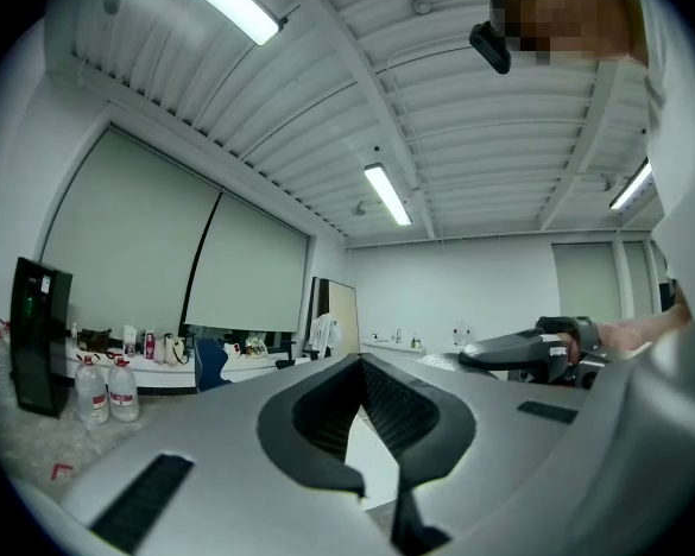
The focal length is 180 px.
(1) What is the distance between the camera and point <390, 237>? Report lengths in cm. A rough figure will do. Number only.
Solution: 360
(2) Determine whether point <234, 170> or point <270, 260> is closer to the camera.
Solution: point <234, 170>
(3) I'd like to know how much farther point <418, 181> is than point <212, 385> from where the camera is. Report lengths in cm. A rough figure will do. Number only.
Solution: 59
